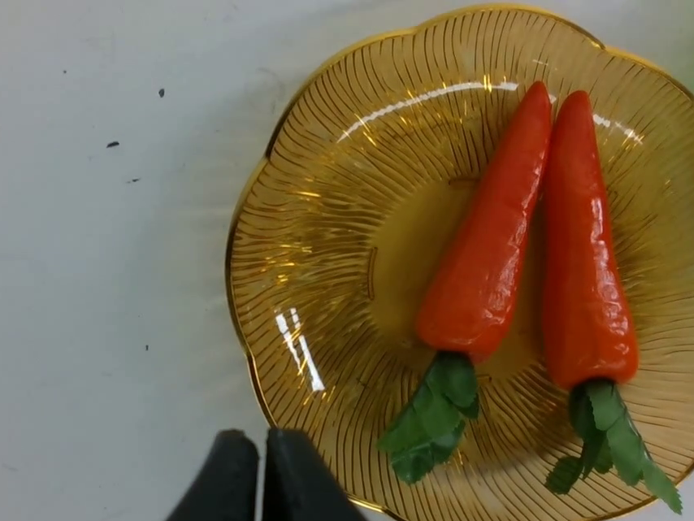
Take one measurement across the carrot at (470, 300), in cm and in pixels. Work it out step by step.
True span ≈ 20.1 cm
Edge pixels: (406, 480), (546, 89)
Apparent span = √((546 − 406)² + (480 − 89)²) = 415 px
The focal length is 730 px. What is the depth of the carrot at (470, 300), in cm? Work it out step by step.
Distance = focal length × true span ÷ apparent span = 730 × 20.1 ÷ 415 = 35.4 cm
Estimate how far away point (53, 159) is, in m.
0.376
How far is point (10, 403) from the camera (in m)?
0.368
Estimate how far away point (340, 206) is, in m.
0.372
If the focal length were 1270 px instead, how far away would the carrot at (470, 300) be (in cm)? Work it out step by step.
Distance = focal length × true span ÷ apparent span = 1270 × 20.1 ÷ 415 = 61.5 cm
